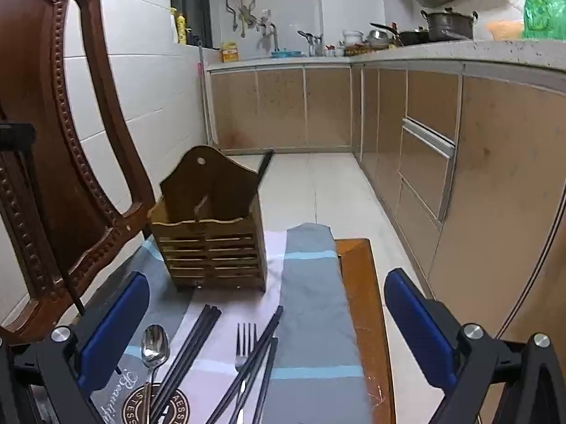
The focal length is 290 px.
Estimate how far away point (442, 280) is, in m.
0.720
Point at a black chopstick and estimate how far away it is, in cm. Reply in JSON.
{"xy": [273, 343], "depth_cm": 30.3}
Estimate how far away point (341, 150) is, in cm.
232.7
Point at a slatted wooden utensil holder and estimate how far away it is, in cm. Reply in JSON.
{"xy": [204, 220], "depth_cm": 34.5}
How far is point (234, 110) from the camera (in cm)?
229.3
